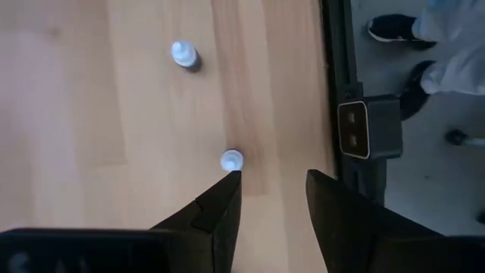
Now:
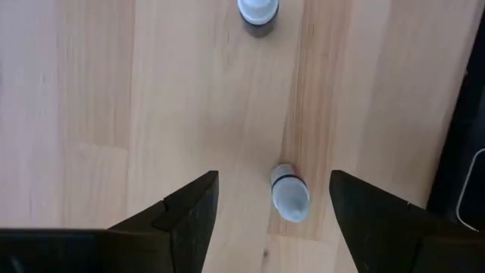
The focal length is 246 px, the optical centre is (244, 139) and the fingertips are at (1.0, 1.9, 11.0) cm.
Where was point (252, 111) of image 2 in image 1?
[202, 120]
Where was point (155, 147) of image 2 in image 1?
[144, 156]
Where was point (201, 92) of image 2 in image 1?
[166, 114]
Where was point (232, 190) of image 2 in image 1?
[201, 174]
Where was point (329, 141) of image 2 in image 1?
[255, 129]
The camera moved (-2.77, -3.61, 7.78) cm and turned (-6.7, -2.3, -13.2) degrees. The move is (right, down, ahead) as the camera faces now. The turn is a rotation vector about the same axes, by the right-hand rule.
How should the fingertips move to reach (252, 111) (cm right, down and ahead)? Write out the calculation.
In image 1: (202, 120)
Lens distortion: small
With the camera's turn undone = (202, 120) rotated by (6.7, 2.3, 13.2) degrees = (220, 83)
Parallax in x = 220 − 252 = -32 px
Pixels from centre = 220 − 244 = -24 px
Depth = (focal length × move right − pixels from centre × move ahead) / parallax = (246 × (-2.77) − (-24) × 7.78) / (-32) = (-681.42 − (-186.72)) / (-32) = -494.7 / (-32) = 15.5 cm
Right of the camera = (x − centre x) × depth / focal length = (252 − 244) × 15.5 / 246 = 0.5 cm
Down from the camera = (y − centre y) × depth / focal length = (111 − 139) × 15.5 / 246 = -1.8 cm
From the fingertips = (right, down, depth) − fingertips = (0.5, -1.8, 15.5) − (1.0, 1.9, 11.0) = (-0.5, -3.7, 4.5) cm
Is that point where the fingertips would close? no
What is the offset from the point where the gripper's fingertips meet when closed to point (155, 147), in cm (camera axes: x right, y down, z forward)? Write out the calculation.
In image 1: (144, 156)
Lens distortion: small
With the camera's turn undone = (144, 156) rotated by (6.7, 2.3, 13.2) degrees = (157, 105)
Parallax in y = 105 − 147 = -42 px
Pixels from centre = 105 − 139 = -34 px
Depth = (focal length × move down − pixels from centre × move ahead) / parallax = (246 × (-3.61) − (-34) × 7.78) / (-42) = (-888.06 − (-264.52)) / (-42) = -623.54 / (-42) = 14.8 cm
Right of the camera = (x − centre x) × depth / focal length = (155 − 244) × 14.8 / 246 = -5.4 cm
Down from the camera = (y − centre y) × depth / focal length = (147 − 139) × 14.8 / 246 = 0.5 cm
From the fingertips = (right, down, depth) − fingertips = (-5.4, 0.5, 14.8) − (1.0, 1.9, 11.0) = (-6.4, -1.4, 3.8) cm
Is that point where the fingertips would close? no
